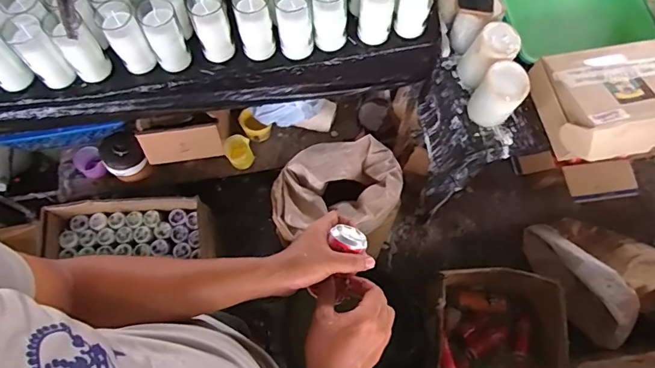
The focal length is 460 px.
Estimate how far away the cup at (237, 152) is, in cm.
131.0
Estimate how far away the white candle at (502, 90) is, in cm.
88.7
